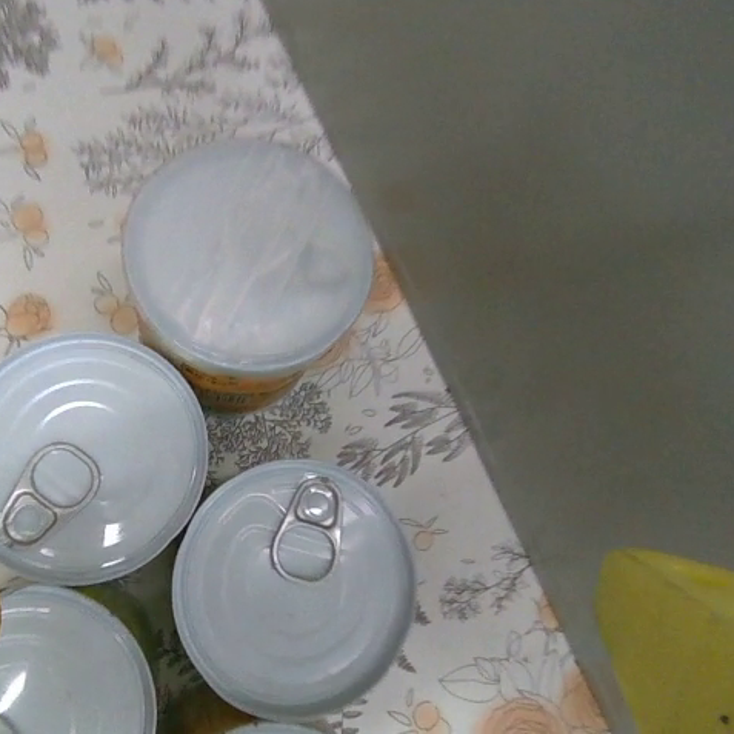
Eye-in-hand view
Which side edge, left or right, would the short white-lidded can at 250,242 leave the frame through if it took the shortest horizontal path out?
left
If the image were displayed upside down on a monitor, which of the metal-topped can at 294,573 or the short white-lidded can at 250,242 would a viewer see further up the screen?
the metal-topped can
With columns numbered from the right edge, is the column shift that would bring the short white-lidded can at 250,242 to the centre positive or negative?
negative
